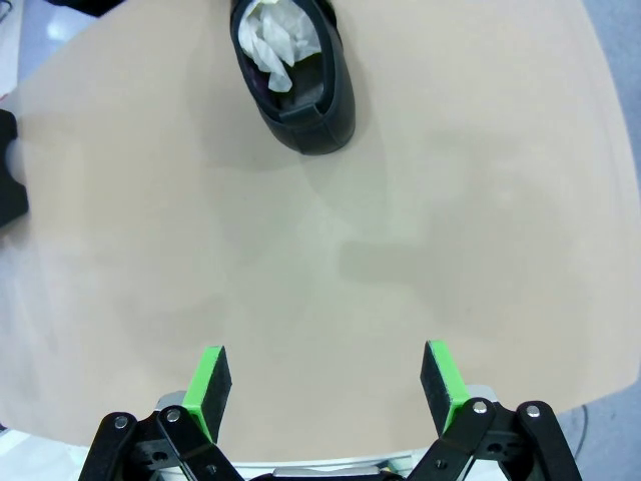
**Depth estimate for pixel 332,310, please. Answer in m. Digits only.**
0.340

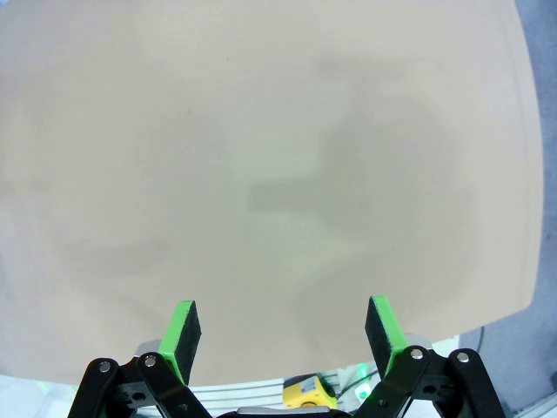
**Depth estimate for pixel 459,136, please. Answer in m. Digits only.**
0.276

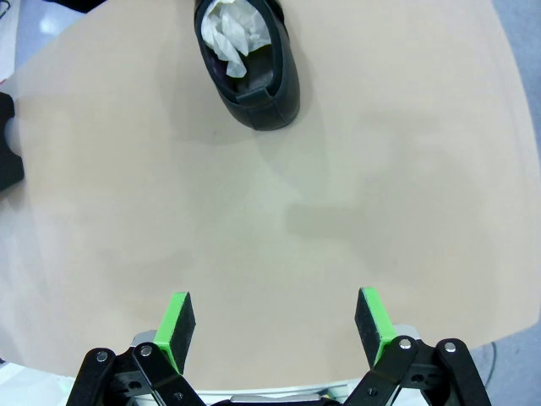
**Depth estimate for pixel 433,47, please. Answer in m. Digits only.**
0.272

